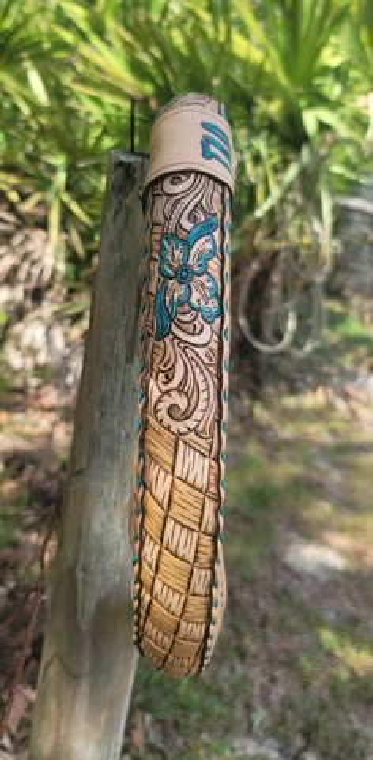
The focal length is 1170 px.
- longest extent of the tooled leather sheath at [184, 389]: 33 centimeters
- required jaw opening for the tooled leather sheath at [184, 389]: 5 centimeters
